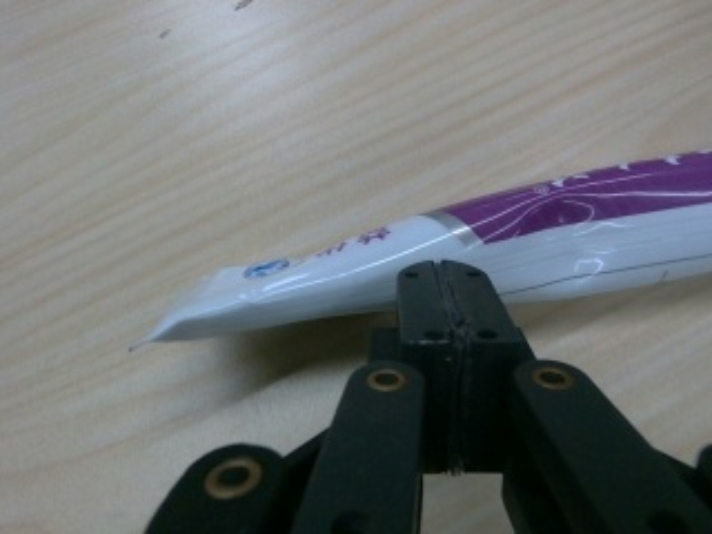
the tube @ (617, 219) / the spot at (521, 297) distance (centimeters) = 3.7
the tube @ (617, 219) depth from viewpoint (centimeters) = 11.7
3D distance between the spot at (330, 288) and the spot at (710, 410) (centimeters) = 10.0
true distance the spot at (277, 294) to the spot at (85, 297) (centimeters) = 8.6
depth at the spot at (199, 121) (centimeters) = 17.7
camera depth of the spot at (277, 294) (centimeters) = 9.9
the spot at (330, 288) z distance from camera (centimeters) = 10.0
